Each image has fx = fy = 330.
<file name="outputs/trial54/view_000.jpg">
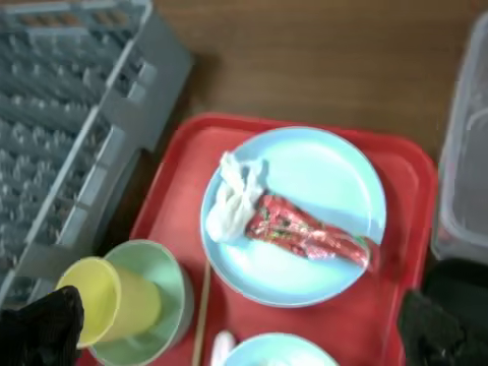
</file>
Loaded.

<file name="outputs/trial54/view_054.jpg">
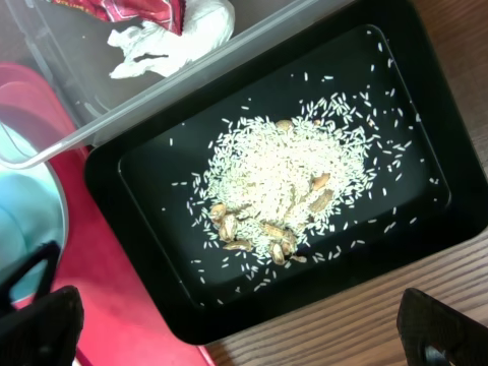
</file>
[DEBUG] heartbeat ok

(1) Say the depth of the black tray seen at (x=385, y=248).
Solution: 27.8 cm
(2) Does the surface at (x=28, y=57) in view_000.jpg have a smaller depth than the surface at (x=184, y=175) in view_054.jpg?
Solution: no
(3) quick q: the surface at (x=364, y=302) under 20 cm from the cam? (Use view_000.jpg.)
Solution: no
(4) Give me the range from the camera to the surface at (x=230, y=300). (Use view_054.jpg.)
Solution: 30.9 cm
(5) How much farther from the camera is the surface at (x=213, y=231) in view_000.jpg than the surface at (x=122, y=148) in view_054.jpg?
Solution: 6.9 cm
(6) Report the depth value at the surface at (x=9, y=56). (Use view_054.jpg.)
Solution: 27.7 cm
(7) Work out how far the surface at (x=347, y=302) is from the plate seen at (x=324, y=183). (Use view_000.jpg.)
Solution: 11.7 cm
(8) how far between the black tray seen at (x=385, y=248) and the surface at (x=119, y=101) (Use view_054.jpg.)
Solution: 25.8 cm
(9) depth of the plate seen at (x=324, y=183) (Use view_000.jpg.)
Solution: 34.4 cm
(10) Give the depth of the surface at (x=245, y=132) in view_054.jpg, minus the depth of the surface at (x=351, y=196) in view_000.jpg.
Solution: -4.9 cm
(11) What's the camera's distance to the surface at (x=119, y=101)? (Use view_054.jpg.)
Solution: 28.1 cm
